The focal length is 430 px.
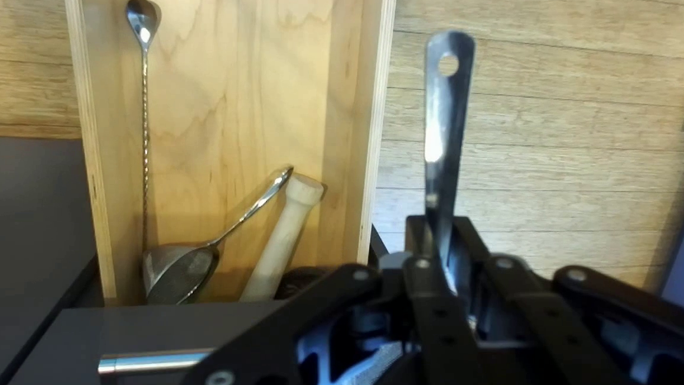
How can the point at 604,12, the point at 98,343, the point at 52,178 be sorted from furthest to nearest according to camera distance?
the point at 604,12 → the point at 52,178 → the point at 98,343

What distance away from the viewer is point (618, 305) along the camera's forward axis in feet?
0.34

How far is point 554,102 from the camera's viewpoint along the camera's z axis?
47.04 inches

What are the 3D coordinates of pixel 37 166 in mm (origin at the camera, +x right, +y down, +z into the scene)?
(-499, -42, 733)

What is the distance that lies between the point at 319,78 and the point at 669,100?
1262 mm

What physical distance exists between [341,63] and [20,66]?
859 mm

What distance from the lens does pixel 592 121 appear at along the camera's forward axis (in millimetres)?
1235

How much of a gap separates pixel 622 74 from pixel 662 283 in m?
0.76

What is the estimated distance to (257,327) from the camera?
0.10m

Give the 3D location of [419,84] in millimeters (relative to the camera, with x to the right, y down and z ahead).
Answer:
(201, -278, 1119)

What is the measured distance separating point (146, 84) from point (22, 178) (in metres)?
0.37

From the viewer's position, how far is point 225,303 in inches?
15.94

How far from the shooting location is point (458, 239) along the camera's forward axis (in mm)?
151

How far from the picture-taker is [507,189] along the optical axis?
1.27 m

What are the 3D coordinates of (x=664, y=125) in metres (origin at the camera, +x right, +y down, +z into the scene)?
(0.972, -0.201, 1.277)

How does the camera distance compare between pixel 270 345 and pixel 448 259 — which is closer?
pixel 270 345

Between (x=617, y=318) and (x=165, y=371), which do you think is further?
(x=165, y=371)

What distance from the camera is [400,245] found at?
1.28 metres

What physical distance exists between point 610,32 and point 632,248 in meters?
0.73

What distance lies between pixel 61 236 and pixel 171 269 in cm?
15.1

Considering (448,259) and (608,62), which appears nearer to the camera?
(448,259)

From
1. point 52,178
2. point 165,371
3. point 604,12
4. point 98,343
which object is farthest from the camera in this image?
point 604,12

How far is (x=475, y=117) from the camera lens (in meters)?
1.17
